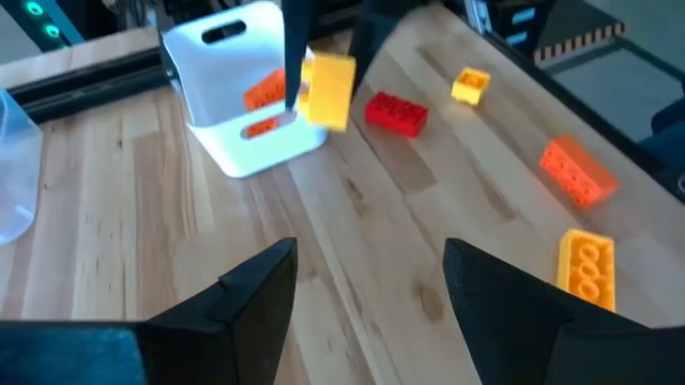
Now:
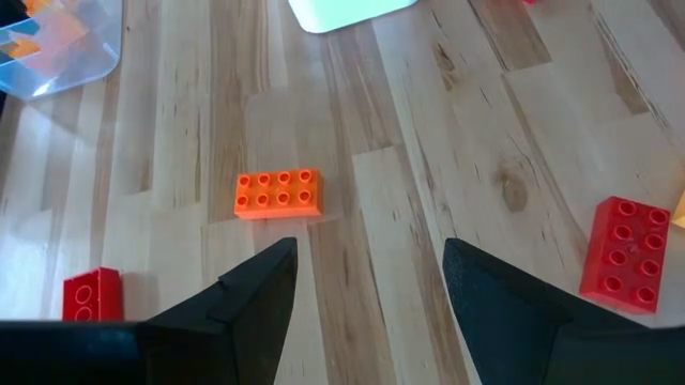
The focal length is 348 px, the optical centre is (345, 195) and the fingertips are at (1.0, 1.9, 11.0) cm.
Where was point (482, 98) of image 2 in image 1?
[390, 222]
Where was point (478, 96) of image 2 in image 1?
[387, 220]
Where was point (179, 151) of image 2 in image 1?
[102, 309]
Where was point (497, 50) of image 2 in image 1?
[394, 179]
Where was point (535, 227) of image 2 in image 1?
[453, 335]
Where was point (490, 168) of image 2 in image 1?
[408, 283]
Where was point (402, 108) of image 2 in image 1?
[323, 237]
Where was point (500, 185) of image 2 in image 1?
[419, 298]
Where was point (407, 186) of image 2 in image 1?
[337, 313]
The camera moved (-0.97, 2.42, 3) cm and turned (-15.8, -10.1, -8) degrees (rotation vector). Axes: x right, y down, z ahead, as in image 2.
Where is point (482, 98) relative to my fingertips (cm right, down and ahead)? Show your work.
Match in image 1: (390, 222)
Lens distortion: small
Without the rotation = (390, 222) rotated by (15.8, 10.1, 8) degrees = (458, 135)
Parallax in y = 135 - 98 = 37 px
Pixels from centre = 135 - 195 = -60 px
Depth = (focal length * move down - pixels from centre * move ahead) / parallax = (348 * 2.42 - (-60) * 3) / 37 = (842.16 - (-180)) / 37 = 1022.16 / 37 = 27.6 cm
Right of the camera = (x - centre x) * depth / focal length = (482 - 345) * 27.6 / 348 = 10.9 cm
Down from the camera = (y - centre y) * depth / focal length = (98 - 195) * 27.6 / 348 = -7.7 cm
From the fingertips = (right, down, depth) - fingertips = (10.9, -7.7, 27.6) - (1.0, 1.9, 11.0) = (9.9, -9.6, 16.6) cm
If I closed now, would that point be between the fingertips? no
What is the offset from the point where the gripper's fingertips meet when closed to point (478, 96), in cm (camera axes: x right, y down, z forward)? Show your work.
Match in image 1: (387, 220)
Lens distortion: small
Without the rotation = (387, 220) rotated by (15.8, 10.1, 8) degrees = (455, 133)
Parallax in y = 133 - 96 = 37 px
Pixels from centre = 133 - 195 = -62 px
Depth = (focal length * move down - pixels from centre * move ahead) / parallax = (348 * 2.42 - (-62) * 3) / 37 = (842.16 - (-186)) / 37 = 1028.16 / 37 = 27.8 cm
Right of the camera ~ 10.8 cm
Down from the camera ~ -8.0 cm
From the fingertips = (right, down, depth) - fingertips = (10.8, -8.0, 27.8) - (1.0, 1.9, 11.0) = (9.8, -9.9, 16.8) cm
If I closed now, would that point be between the fingertips? no
